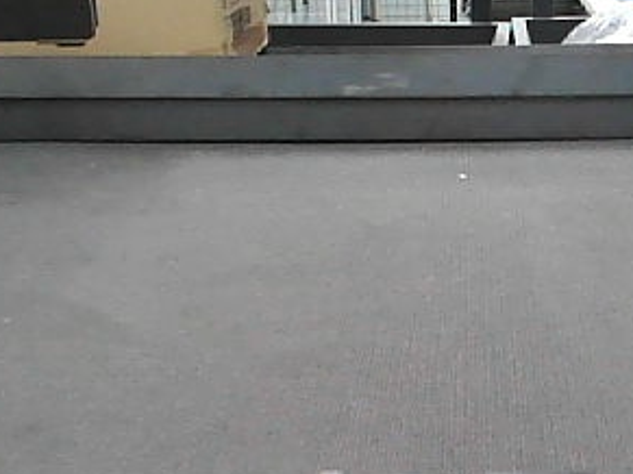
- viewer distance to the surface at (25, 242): 0.72 m
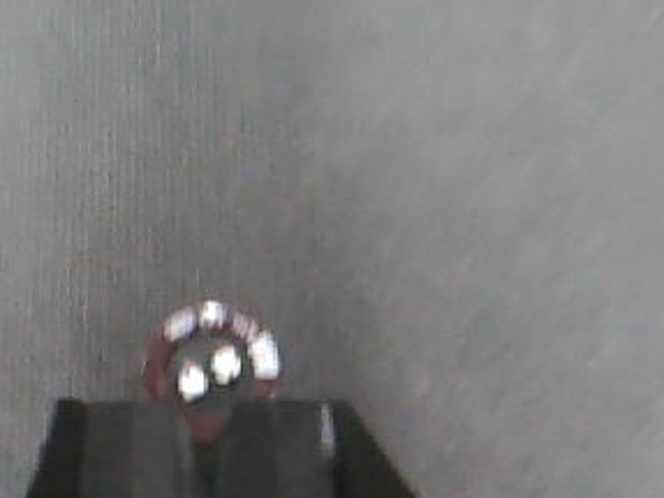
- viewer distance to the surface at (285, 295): 0.30 m
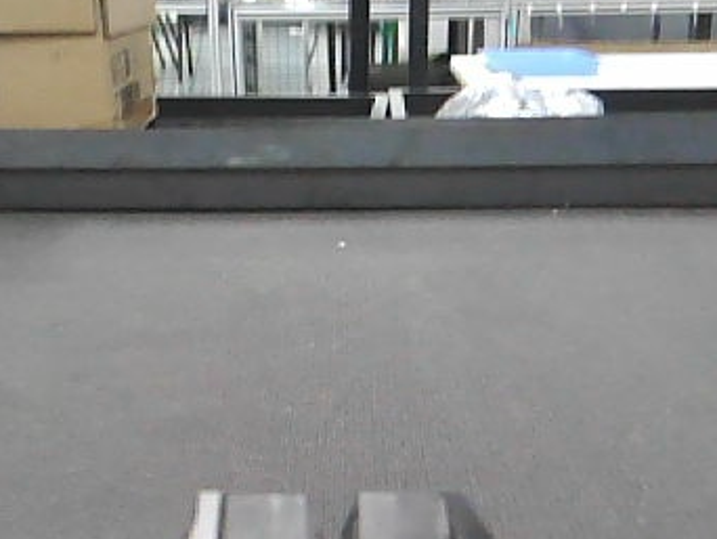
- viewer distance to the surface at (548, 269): 0.76 m
